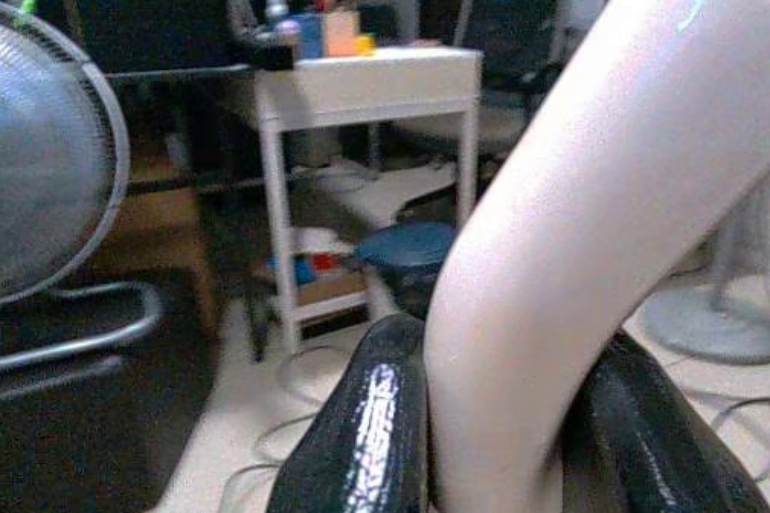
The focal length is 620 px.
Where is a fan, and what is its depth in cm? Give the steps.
Pixel: (38, 141)
Opposite edges: (39, 20), (39, 290)
Apparent span = 290 − 20 = 270 px
Actual span ≈ 37.5 cm
Depth = focal length × actual span ÷ apparent span = 620 × 37.5 ÷ 270 = 86.1 cm
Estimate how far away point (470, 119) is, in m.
1.356
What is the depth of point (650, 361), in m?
0.075
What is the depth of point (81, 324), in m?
0.935
